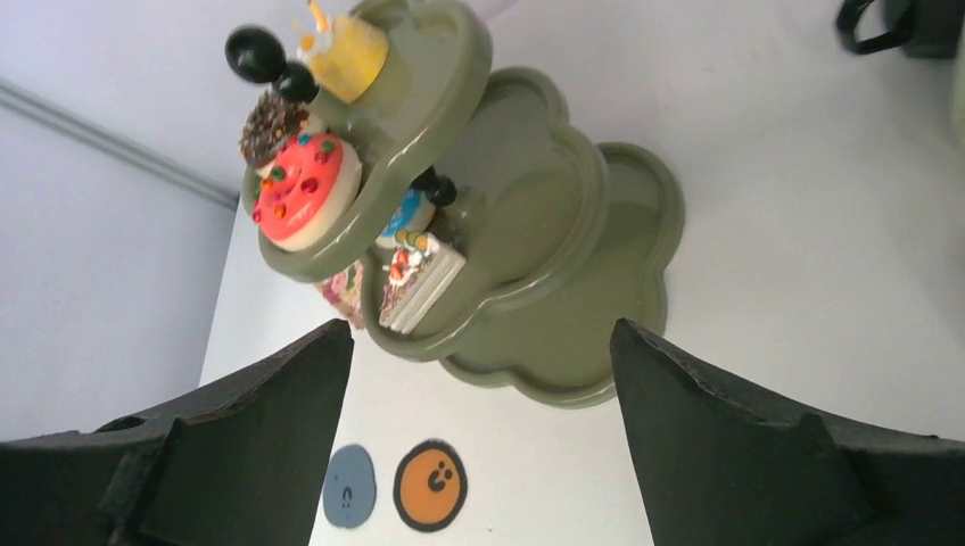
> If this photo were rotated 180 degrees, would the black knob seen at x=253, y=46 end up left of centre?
no
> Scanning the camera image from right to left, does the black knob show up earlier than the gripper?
no
